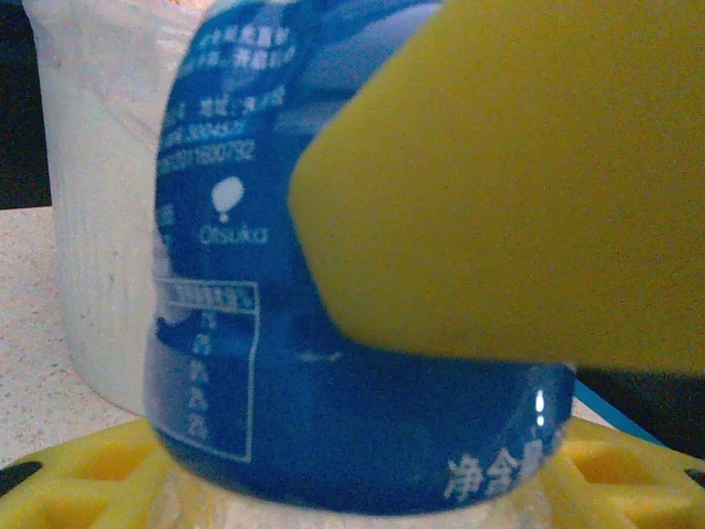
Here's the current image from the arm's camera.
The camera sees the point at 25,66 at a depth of 438 mm.
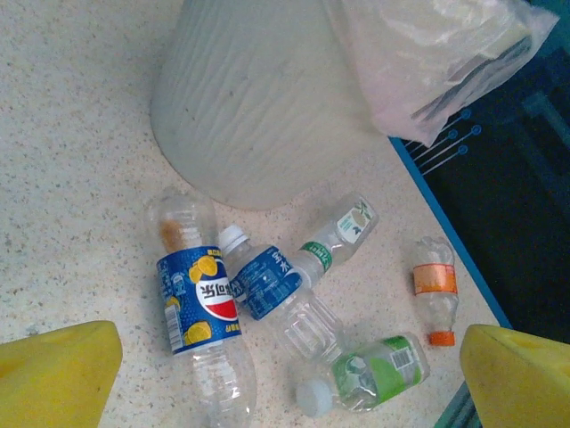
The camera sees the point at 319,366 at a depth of 314 mm.
